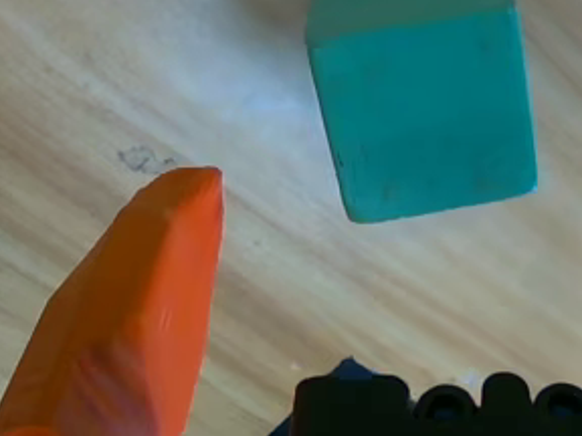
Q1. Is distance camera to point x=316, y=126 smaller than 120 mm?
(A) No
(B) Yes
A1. (A)

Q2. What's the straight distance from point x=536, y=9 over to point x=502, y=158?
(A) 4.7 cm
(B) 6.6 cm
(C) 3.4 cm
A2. (A)

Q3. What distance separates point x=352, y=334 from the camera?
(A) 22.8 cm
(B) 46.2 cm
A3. (A)

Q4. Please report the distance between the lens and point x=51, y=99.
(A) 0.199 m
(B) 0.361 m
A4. (A)

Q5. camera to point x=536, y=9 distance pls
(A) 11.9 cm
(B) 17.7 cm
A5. (B)

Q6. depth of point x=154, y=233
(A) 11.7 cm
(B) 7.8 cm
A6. (A)

